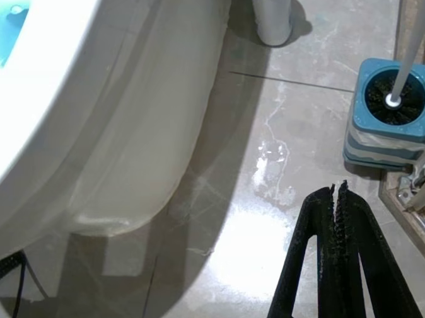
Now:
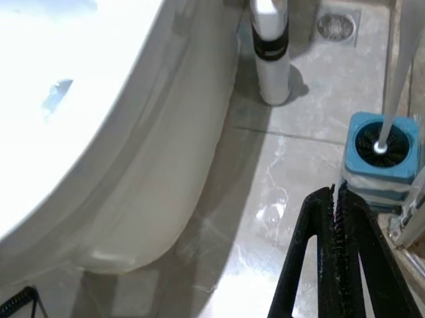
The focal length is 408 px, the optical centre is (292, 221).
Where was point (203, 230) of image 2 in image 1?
[198, 188]
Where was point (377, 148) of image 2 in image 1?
[389, 101]
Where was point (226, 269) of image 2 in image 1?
[223, 230]
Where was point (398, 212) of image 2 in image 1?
[409, 171]
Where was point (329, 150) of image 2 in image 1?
[334, 99]
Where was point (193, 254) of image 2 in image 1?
[187, 214]
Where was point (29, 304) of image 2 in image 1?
[17, 268]
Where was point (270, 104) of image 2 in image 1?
[268, 44]
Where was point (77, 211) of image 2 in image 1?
[43, 188]
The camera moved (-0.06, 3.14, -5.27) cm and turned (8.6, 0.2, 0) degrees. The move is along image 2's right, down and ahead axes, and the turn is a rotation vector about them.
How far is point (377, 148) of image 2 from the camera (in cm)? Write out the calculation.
Same point in image 1: (389, 101)
Lens distortion: small
Corrected for the turn = (389, 101) rotated by (-8.6, -0.2, 0) degrees = (384, 165)
Disparity in y = 165 - 148 = 17 px
Pixels from centre = 165 - 221 = -56 px
Depth = (focal length · move down - pixels from centre · move ahead) / disparity = (408 · 3.14 - (-56) · (-5.27)) / 17 = (1281.12 - 295.12) / 17 = 986 / 17 = 58.0 cm
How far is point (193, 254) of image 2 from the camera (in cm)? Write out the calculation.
Same point in image 1: (187, 214)
Lens distortion: small
Corrected for the turn = (187, 214) rotated by (-8.6, -0.2, 0) degrees = (185, 276)
Disparity in y = 276 - 254 = 22 px
Pixels from centre = 276 - 221 = 55 px
Depth = (focal length · move down - pixels from centre · move ahead) / disparity = (408 · 3.14 - 55 · (-5.27)) / 22 = (1281.12 - (-289.85)) / 22 = 1570.97 / 22 = 71.4 cm
